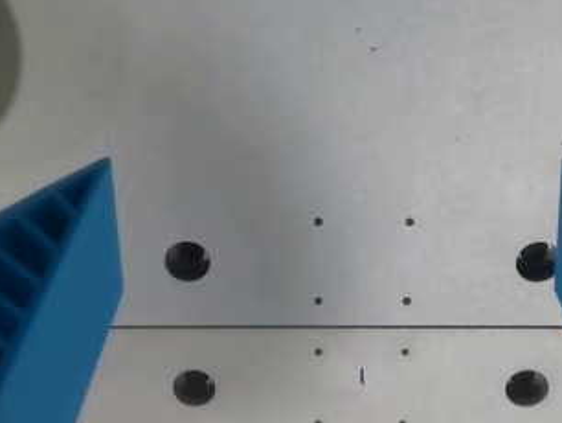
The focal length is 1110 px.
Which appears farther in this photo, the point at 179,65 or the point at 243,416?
the point at 243,416

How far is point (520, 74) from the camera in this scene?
40.4 cm

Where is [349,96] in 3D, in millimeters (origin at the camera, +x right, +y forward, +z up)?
(26, 411, 43)

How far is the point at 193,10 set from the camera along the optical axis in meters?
0.399

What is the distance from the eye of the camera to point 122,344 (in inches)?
18.27

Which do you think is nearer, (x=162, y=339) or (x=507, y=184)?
(x=507, y=184)

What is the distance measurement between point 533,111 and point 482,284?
7.6 centimetres

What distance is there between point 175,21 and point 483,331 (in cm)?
17.7

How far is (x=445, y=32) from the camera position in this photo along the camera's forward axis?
398 millimetres

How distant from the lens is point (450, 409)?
1.547 feet

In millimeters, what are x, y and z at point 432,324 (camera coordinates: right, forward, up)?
(62, 454, -46)

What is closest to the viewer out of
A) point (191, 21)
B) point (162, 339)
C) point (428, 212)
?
point (191, 21)

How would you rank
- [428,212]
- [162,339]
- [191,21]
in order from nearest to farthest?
[191,21] → [428,212] → [162,339]

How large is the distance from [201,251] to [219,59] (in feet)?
0.264

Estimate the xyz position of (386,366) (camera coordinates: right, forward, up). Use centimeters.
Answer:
(4.4, 46.3, -6.5)

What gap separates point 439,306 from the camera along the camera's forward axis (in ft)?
1.475

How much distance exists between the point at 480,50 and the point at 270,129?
0.274ft

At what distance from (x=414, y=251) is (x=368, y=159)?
0.145 ft

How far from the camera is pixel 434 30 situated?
1.306 feet

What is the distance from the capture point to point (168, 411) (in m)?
0.478

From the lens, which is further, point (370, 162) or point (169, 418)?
point (169, 418)

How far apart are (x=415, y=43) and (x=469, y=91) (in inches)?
1.09

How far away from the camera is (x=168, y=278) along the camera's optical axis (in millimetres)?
449
